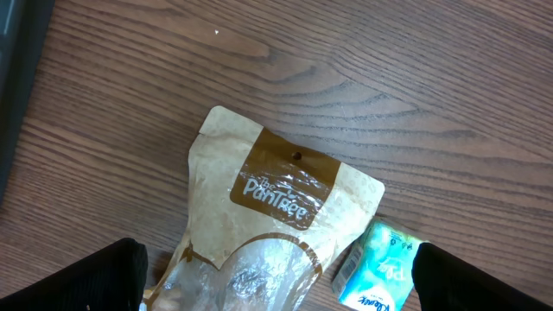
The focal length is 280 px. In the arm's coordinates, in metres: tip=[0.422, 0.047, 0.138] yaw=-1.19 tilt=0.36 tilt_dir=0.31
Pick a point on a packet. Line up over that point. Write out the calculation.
Packet: pixel (282, 203)
Spot straight below the gripper: (271, 184)
Gap right in the picture ≈ 0.009 m
Gap up in the picture ≈ -0.015 m
Picture right, in the arm's axes = (cos(yaw), sin(yaw)) = (cos(-1.19), sin(-1.19)) = (0.372, -0.928)
Picture up, in the arm's axes = (-sin(yaw), cos(yaw)) = (0.928, 0.372)
Move = gap right × picture right + gap up × picture up = 0.009 × (0.372, -0.928) + (-0.015) × (0.928, 0.372) = (-0.011, -0.014) m
New position = tip + move = (0.422, 0.047) + (-0.011, -0.014) = (0.411, 0.033) m
Distance to move = √((-0.011)² + (-0.014)²) = 0.018 m
Lined up to begin with (within 0.02 m)? 0.018 < 0.02, so yes
